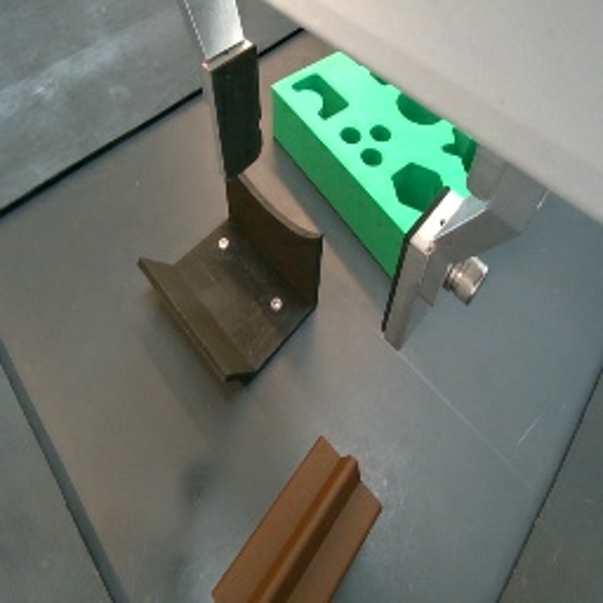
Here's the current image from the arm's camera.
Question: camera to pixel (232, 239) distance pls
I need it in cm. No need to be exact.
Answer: 37 cm.

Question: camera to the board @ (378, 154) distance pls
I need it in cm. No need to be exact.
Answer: 37 cm.

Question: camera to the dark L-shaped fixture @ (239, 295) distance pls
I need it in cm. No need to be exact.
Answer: 34 cm.

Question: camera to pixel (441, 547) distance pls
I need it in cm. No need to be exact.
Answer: 26 cm.

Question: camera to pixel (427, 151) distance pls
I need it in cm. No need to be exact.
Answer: 37 cm.

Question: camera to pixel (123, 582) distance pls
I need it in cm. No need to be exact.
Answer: 24 cm.

